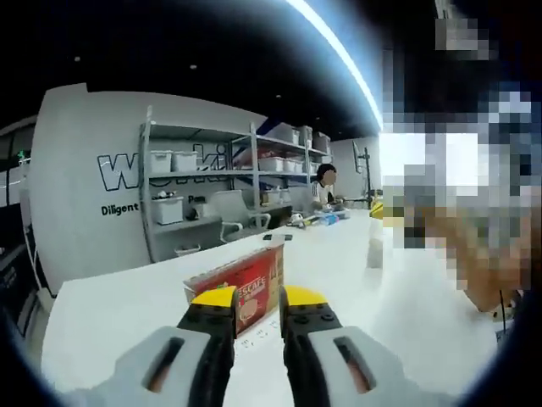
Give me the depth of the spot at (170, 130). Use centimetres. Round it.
178

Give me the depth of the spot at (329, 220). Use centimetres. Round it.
125

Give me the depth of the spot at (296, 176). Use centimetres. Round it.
388

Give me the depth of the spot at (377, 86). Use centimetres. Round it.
224

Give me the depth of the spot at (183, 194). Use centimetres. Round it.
237

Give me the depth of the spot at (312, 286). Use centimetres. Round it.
50

